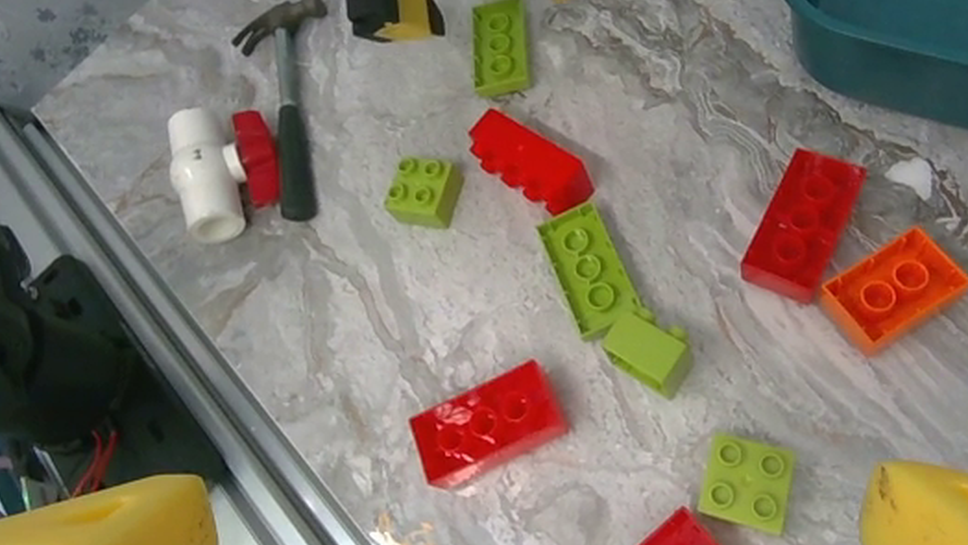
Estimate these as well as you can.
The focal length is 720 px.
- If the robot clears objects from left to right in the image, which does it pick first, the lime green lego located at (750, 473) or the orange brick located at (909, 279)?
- The lime green lego
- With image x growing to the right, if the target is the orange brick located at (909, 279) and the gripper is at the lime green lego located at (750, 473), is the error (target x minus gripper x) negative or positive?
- Positive
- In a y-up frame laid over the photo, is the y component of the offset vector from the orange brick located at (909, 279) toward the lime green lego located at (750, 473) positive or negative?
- Negative
